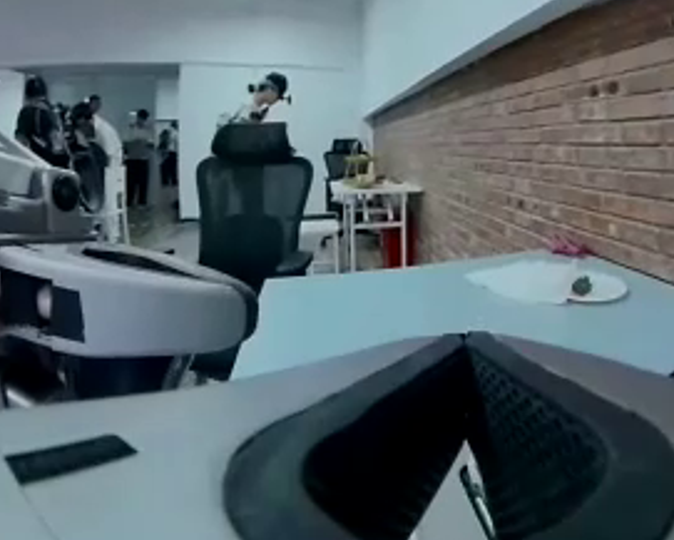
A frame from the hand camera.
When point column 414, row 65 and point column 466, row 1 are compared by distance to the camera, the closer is point column 466, row 1.
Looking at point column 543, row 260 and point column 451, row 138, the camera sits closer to point column 543, row 260.
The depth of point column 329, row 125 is 4.66 metres.
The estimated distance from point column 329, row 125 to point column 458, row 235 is 3.35 metres.
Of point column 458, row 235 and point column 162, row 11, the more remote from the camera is point column 162, row 11.
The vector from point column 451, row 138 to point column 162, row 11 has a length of 4.62 metres.
